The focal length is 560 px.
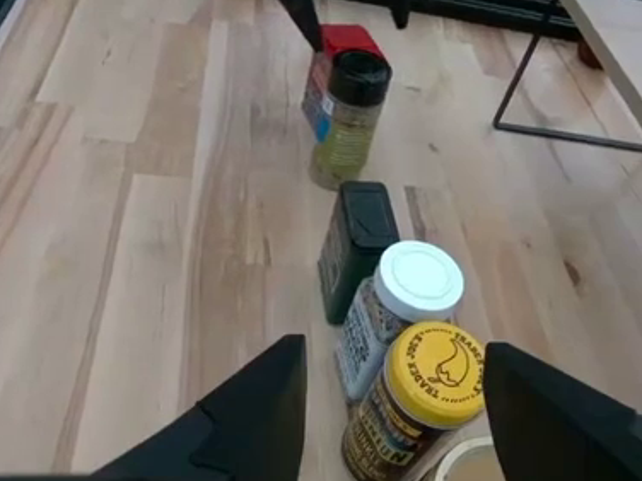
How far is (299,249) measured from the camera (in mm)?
418

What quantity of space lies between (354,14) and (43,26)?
34.1cm

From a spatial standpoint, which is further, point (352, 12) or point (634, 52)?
point (352, 12)

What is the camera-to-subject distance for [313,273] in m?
0.406

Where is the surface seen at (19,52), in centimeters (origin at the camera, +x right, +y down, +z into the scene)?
(-26.8, -16.8, 51.1)

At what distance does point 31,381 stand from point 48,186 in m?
0.158

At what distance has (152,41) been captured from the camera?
0.561 metres

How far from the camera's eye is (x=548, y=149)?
1.882ft

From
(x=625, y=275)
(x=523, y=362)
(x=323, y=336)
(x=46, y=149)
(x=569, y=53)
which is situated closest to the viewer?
(x=523, y=362)

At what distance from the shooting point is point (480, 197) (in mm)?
500

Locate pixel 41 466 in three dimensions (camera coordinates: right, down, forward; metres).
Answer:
(-0.146, 0.118, 0.288)

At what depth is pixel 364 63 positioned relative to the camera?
40.4cm

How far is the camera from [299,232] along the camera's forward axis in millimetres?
430

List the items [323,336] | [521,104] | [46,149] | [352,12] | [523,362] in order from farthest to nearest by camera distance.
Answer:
[352,12] → [521,104] → [46,149] → [323,336] → [523,362]

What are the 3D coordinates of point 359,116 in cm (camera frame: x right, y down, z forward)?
(2.9, -9.1, 41.3)

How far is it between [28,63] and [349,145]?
299mm

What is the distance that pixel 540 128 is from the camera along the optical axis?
590mm

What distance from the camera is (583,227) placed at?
0.500m

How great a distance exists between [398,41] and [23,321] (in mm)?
504

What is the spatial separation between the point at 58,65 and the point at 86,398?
0.328 metres

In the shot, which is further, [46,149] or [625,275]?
[625,275]

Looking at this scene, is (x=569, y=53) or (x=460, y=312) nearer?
(x=460, y=312)

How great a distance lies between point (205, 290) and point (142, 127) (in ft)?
0.580
